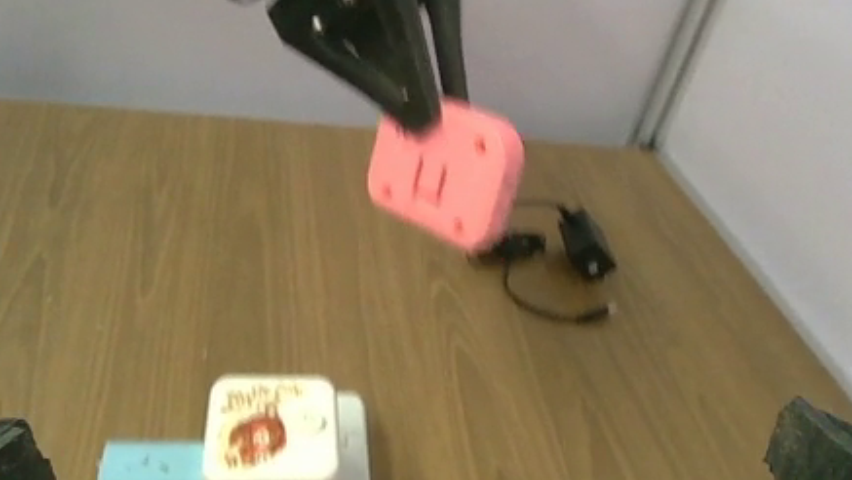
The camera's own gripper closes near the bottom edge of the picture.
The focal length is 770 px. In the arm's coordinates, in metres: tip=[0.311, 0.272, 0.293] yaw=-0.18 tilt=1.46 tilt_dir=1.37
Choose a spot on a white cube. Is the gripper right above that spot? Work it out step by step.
White cube: at (271, 430)
Spot straight below the gripper: below the picture
Gap right in the picture ≈ -0.020 m
Gap up in the picture ≈ 0.156 m
Picture right, in the arm's axes = (cos(yaw), sin(yaw)) = (cos(-0.18), sin(-0.18)) = (0.984, -0.179)
Picture up, in the arm's axes = (-sin(yaw), cos(yaw)) = (0.179, 0.984)
Move = gap right * picture right + gap up * picture up = -0.020 * (0.984, -0.179) + 0.156 * (0.179, 0.984) = (0.008, 0.157) m
Target = tip + move = (0.311, 0.272) + (0.008, 0.157) = (0.319, 0.429) m
Distance to move = sqrt(0.008^2 + 0.157^2) = 0.157 m
Lined up (within 0.02 m)? 0.157 >= 0.02, so no
